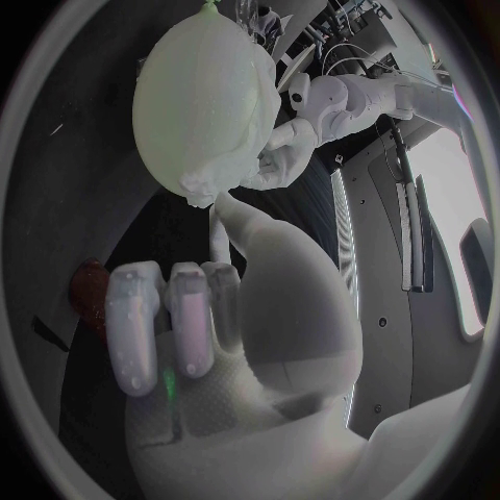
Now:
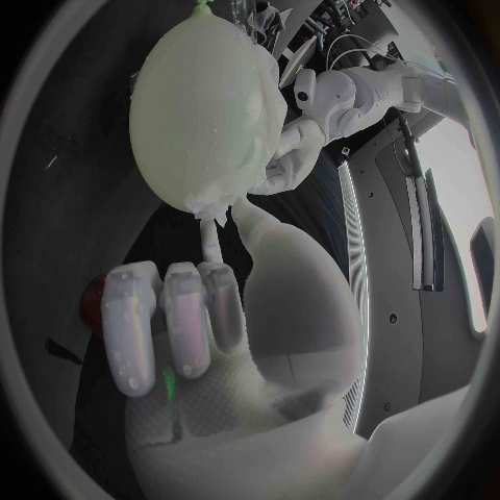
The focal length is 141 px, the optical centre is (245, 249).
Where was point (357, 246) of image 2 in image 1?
[348, 252]
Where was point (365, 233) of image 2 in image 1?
[355, 239]
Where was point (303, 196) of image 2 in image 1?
[296, 202]
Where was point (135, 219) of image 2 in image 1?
[130, 204]
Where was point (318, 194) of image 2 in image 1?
[310, 199]
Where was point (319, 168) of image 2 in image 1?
[312, 173]
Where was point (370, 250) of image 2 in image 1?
[360, 256]
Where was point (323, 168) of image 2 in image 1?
[316, 173]
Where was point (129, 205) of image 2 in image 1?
[126, 189]
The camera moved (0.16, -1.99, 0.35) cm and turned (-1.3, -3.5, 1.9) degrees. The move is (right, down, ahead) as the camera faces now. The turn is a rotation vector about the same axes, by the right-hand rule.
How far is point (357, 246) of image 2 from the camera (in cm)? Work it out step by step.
Same point in image 1: (348, 252)
Lens distortion: too large to triangulate
Depth ~ 138.4 cm
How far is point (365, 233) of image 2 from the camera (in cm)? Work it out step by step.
Same point in image 1: (355, 239)
Lens distortion: too large to triangulate
Depth ~ 135.4 cm
